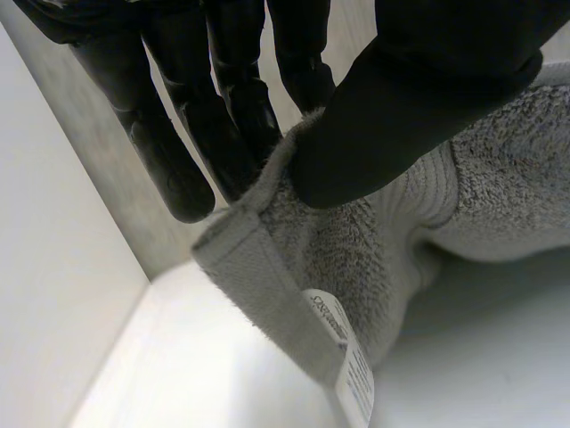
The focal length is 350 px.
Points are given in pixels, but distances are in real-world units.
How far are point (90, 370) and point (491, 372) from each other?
470mm

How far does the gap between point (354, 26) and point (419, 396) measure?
2.049 feet

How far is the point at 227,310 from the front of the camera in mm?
483

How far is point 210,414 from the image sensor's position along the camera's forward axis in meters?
0.320

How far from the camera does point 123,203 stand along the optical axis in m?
0.692

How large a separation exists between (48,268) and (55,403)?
172 millimetres

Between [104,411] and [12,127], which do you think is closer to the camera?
[104,411]

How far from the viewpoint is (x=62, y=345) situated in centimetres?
43.9

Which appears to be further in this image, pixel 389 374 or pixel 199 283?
pixel 199 283

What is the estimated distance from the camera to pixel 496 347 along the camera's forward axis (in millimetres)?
260

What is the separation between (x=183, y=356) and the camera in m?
0.426

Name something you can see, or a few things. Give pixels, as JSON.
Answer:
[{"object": "small white label", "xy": [357, 378]}]

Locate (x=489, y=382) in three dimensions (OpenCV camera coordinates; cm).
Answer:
(14.1, 11.4, 23.9)

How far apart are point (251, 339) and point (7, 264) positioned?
30.2 cm

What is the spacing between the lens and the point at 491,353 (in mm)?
258

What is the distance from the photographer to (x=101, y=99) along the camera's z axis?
24.70 inches

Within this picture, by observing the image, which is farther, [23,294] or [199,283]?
[199,283]

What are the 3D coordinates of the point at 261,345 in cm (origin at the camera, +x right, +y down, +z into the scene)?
(-2.7, 14.1, 38.2)
